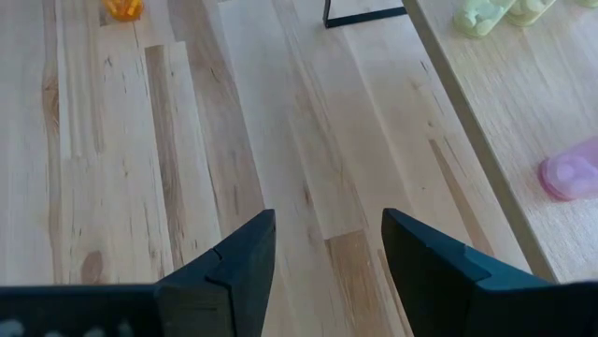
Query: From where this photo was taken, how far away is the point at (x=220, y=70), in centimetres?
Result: The depth of the point at (x=220, y=70) is 32.4 cm.
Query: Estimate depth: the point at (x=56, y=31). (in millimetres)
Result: The camera sees the point at (x=56, y=31) at a depth of 326 mm.
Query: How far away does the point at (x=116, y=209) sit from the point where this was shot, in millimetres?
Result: The point at (x=116, y=209) sits 271 mm from the camera.
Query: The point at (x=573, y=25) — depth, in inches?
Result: Relative to the camera, the point at (x=573, y=25) sits at a depth of 7.1 in.
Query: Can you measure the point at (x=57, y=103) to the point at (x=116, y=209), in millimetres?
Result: As the crow flies, the point at (x=57, y=103) to the point at (x=116, y=209) is 131 mm.
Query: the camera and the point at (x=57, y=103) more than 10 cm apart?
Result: yes
